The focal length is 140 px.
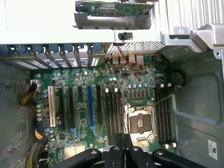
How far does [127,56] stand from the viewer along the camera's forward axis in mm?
316

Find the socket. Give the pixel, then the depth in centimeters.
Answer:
(140, 122), 33.4 centimeters

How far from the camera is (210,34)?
20.6 centimetres

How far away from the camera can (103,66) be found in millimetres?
325

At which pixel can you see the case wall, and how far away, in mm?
(199, 91), 268 mm

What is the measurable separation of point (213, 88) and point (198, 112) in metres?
0.061

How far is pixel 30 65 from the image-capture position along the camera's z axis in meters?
0.247

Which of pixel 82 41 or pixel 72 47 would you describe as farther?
pixel 72 47

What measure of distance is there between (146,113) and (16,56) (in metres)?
0.282

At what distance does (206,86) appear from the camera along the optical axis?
0.252 meters

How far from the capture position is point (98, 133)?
31.6cm

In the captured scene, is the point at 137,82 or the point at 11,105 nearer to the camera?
the point at 11,105

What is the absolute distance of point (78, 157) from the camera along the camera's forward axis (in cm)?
8.6

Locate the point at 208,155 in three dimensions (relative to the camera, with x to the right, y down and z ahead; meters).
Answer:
(0.181, 0.131, 0.254)

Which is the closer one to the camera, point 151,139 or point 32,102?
point 32,102

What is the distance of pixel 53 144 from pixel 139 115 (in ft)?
0.668

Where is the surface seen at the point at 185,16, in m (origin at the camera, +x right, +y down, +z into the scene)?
(0.212, -0.202, 0.394)

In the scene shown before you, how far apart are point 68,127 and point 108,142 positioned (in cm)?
9.7

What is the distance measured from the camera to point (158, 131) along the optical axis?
1.119ft
